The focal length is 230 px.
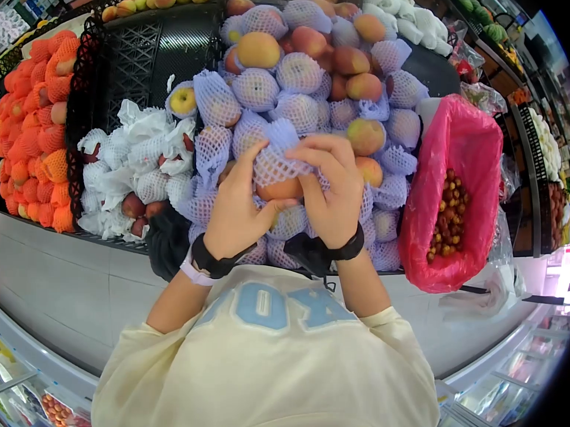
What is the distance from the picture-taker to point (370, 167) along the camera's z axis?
412 mm

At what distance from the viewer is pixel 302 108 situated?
1.188ft

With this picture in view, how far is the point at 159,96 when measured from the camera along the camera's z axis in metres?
0.441

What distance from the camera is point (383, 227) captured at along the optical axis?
46.1 cm

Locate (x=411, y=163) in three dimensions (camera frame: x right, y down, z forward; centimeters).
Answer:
(25.1, -9.2, 38.7)

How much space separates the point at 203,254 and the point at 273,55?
1.142 feet

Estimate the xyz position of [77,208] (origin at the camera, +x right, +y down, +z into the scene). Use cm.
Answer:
(-54.1, -0.5, 41.3)

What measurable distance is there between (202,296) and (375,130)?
0.416 m

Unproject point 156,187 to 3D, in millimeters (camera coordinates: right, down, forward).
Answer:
(-283, -55, 444)

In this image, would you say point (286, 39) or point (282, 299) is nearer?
point (282, 299)

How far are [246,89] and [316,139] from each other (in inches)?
7.87

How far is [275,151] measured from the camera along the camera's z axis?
245 millimetres

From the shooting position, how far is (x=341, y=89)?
428 mm

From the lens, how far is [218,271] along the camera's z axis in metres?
0.268

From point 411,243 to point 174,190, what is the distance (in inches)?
20.06

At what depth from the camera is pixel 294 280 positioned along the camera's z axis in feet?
1.135

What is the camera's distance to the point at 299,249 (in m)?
0.274

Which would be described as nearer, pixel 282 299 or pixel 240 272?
pixel 282 299

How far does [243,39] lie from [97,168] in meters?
0.450

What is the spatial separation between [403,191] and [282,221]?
0.235 metres
